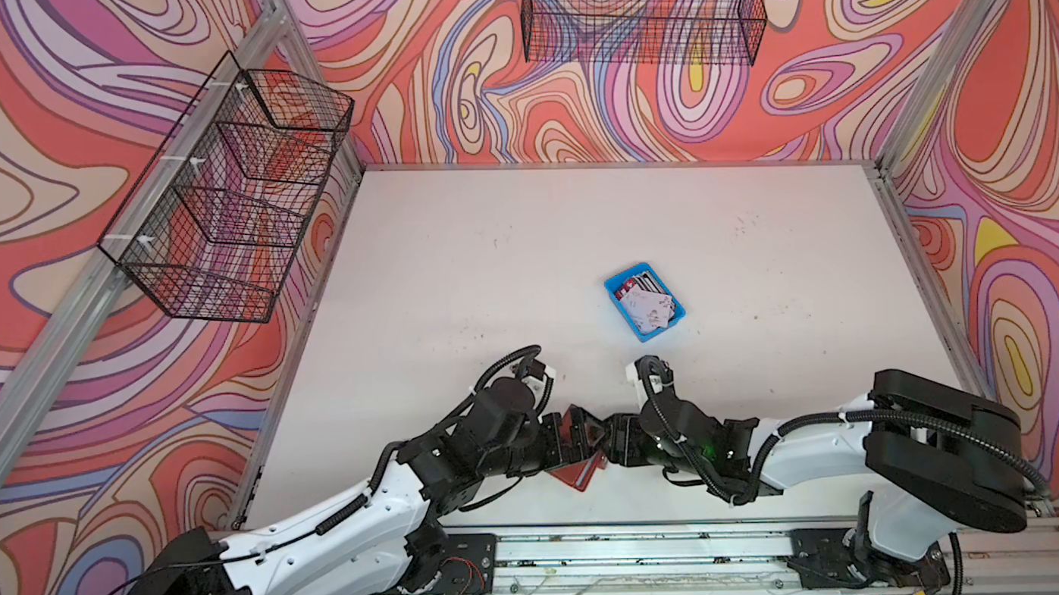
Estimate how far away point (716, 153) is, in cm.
126.9
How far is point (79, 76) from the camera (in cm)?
60.3
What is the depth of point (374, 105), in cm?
115.8
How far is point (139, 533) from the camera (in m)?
0.67
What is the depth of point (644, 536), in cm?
78.1
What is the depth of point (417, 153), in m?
1.25
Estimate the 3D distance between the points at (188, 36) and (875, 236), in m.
1.23
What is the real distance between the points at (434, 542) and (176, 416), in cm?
40.0
